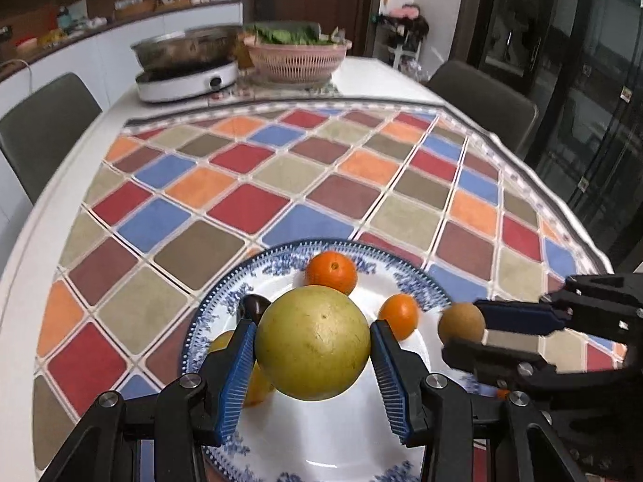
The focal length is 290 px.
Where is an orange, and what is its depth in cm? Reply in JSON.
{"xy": [330, 269], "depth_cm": 21.0}
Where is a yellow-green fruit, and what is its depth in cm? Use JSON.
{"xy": [312, 335], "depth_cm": 9.1}
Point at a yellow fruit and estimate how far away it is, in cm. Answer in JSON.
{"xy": [461, 320], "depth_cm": 12.9}
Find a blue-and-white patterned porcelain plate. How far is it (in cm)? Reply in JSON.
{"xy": [325, 459], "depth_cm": 14.9}
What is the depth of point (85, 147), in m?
0.39
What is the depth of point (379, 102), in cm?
55.0
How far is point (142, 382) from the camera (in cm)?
17.2
